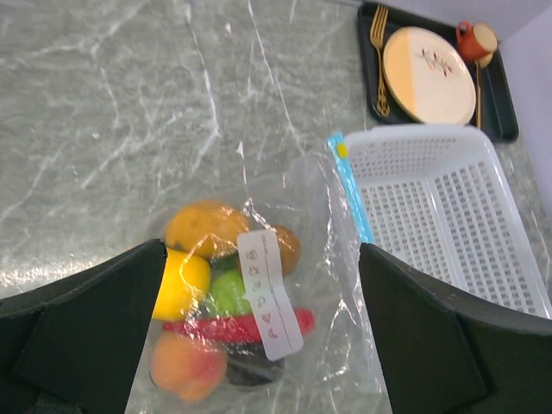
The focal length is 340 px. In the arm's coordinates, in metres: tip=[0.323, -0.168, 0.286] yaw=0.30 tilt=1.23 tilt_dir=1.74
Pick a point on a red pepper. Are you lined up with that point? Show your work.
Red pepper: at (230, 328)
Spot straight below the gripper: (196, 287)
Offset right in the picture ≈ 0.036 m
Offset up in the picture ≈ -0.037 m
Picture right, in the arm's axes = (cos(yaw), sin(yaw)) = (cos(0.30), sin(0.30)) = (0.955, 0.296)
Picture up, in the arm's axes = (-sin(yaw), cos(yaw)) = (-0.296, 0.955)
Move = offset right × picture right + offset up × picture up = 0.036 × (0.955, 0.296) + (-0.037) × (-0.296, 0.955) = (0.045, -0.025) m
Goal = tip + move = (0.323, -0.168) + (0.045, -0.025) = (0.368, -0.193) m
Length of the move = √(0.045² + (-0.025)²) = 0.051 m
Lined up (within 0.02 m)? 0.051 ≥ 0.02, so no
